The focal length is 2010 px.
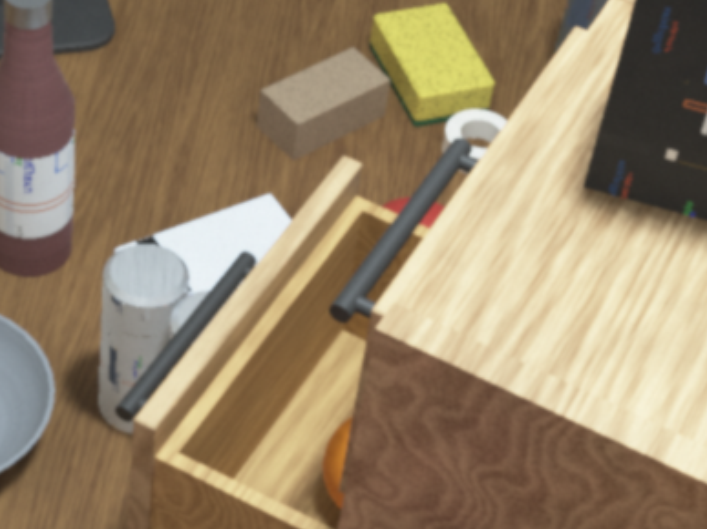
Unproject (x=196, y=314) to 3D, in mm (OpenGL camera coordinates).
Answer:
(-85, -27, -1087)

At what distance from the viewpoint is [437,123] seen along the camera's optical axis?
61.28 inches

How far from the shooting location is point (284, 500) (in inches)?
43.03

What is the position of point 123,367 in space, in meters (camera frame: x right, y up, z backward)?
(-0.145, -0.065, -1.269)

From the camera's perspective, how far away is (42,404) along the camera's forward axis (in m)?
1.293

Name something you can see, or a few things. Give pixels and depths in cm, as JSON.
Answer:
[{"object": "bottle", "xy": [28, 141], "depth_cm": 130.8}, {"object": "box", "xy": [322, 103], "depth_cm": 150.2}]

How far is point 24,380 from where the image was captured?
1.317 metres

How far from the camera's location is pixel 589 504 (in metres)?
0.803

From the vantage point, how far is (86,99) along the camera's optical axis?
5.026 ft

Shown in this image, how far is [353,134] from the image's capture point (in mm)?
1540

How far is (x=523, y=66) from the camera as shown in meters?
1.616
